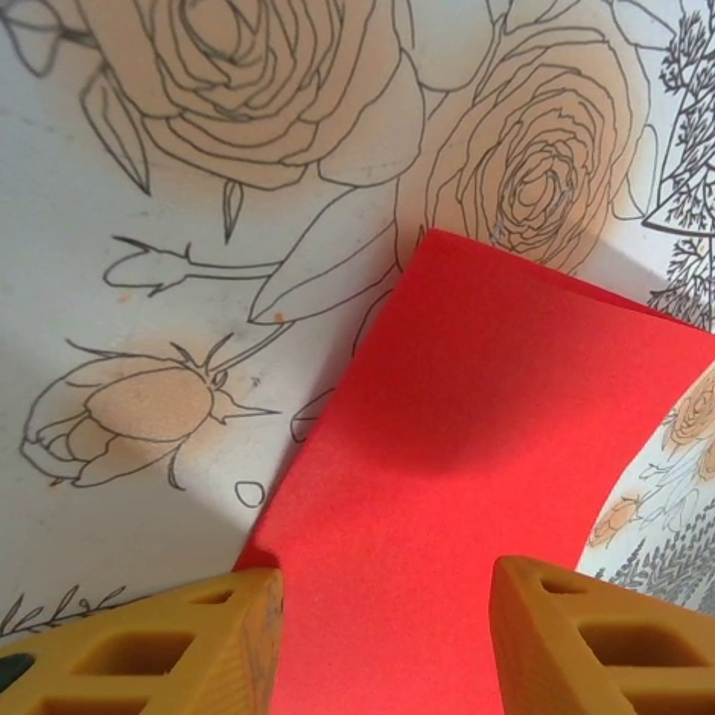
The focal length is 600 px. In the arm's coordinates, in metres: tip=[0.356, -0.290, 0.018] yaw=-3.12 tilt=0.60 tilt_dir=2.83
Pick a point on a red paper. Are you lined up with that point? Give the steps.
Red paper: pixel (504, 388)
Going straight down, the gripper lands at: (357, 554)
Error right in the image ≈ 0.028 m
Error up in the image ≈ 0.023 m
Image right, in the arm's axes = (cos(yaw), sin(yaw)) = (cos(-3.12), sin(-3.12)) = (-1.000, -0.022)
Image up, in the arm's axes = (-sin(yaw), cos(yaw)) = (0.022, -1.000)
Move = error right · image right + error up · image up = 0.028 · (-1.000, -0.022) + 0.023 · (0.022, -1.000) = (-0.027, -0.024) m
Target = tip + move = (0.356, -0.290) + (-0.027, -0.024) = (0.329, -0.314) m
Length of the move = √((-0.027)² + (-0.024)²) = 0.036 m
Lined up (within 0.02 m)? 0.036 ≥ 0.02, so no
